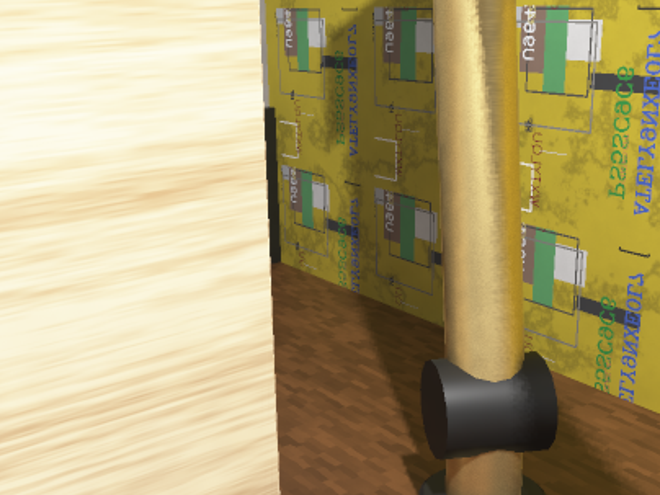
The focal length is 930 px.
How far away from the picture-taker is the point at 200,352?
700mm

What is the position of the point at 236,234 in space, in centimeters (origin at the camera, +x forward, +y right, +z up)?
(70.0, -7.1, 1.0)

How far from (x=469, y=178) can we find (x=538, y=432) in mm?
220

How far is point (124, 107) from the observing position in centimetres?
62.3

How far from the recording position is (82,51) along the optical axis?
1.961ft

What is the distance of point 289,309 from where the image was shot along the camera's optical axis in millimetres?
1443

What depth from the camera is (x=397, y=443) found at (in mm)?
1007

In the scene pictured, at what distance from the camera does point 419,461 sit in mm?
968

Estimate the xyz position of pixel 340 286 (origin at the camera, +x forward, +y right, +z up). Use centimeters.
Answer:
(155.0, 1.7, -6.6)

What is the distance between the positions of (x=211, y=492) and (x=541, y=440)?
0.922 ft

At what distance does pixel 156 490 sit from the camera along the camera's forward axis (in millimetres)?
699

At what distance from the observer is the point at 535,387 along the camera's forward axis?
0.782 meters

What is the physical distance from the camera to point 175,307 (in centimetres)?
67.9

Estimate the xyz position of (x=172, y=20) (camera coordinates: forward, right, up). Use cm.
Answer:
(63.3, -10.7, 15.4)
